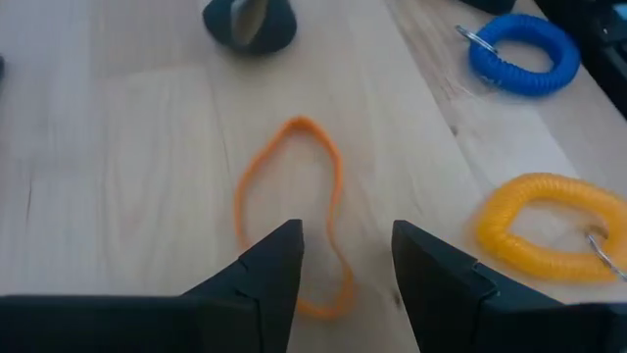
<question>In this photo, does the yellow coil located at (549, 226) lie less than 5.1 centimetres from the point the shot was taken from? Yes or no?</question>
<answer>No</answer>
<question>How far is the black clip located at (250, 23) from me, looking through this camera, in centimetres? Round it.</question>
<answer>Approximately 13 centimetres</answer>
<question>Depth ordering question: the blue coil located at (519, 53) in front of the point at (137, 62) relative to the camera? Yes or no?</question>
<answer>No</answer>
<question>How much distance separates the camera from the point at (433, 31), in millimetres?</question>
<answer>Approximately 159 millimetres</answer>
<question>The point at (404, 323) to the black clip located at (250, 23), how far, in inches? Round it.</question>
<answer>Approximately 5 inches</answer>
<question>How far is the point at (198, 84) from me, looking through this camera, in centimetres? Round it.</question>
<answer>Approximately 13 centimetres</answer>
